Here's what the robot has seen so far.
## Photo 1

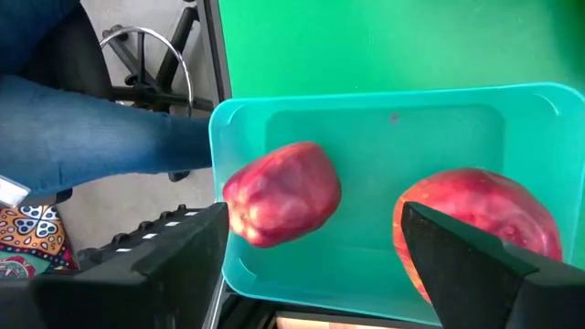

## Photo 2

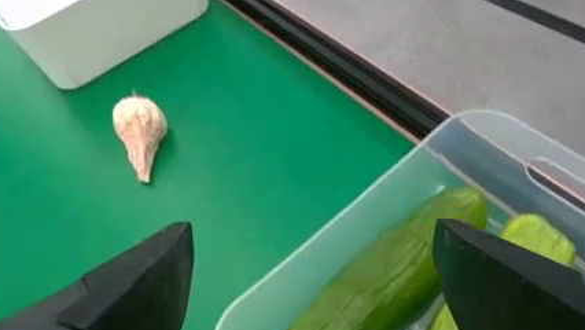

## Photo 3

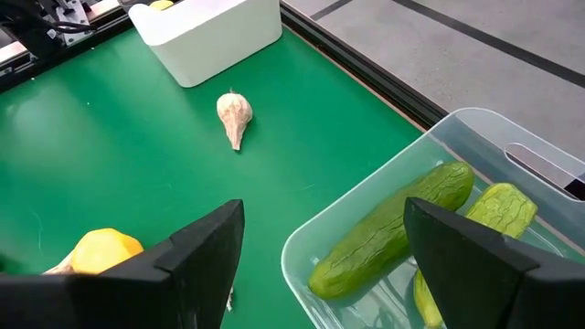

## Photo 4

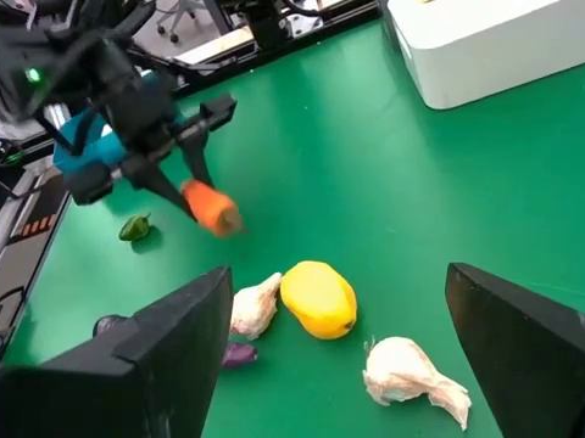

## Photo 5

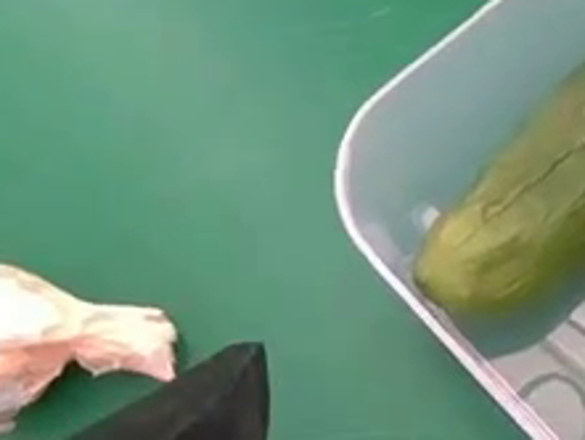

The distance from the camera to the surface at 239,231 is 266 mm.
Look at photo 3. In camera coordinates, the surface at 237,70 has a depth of 441 mm.
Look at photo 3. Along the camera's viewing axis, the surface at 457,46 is 1520 mm out.
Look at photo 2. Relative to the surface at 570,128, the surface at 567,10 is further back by 299 mm.
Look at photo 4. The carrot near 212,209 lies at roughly 373 mm from the camera.
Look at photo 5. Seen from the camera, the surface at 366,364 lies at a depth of 242 mm.
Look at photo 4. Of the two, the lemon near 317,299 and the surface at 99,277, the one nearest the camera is the lemon near 317,299.
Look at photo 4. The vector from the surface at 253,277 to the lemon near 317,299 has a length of 110 mm.
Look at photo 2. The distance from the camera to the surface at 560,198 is 242 mm.
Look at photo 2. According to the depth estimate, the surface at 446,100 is 1407 mm from the camera.
